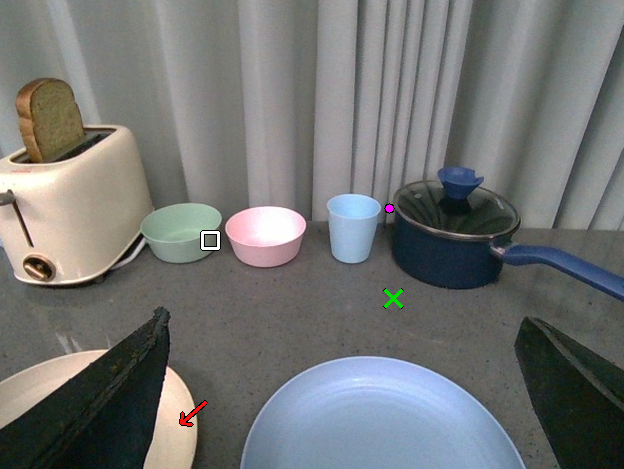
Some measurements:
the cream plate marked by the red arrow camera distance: 14 inches
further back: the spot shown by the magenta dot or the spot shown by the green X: The spot shown by the magenta dot
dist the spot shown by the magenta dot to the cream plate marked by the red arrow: 18 inches
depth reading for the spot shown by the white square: 23 inches
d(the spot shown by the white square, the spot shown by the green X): 10 inches
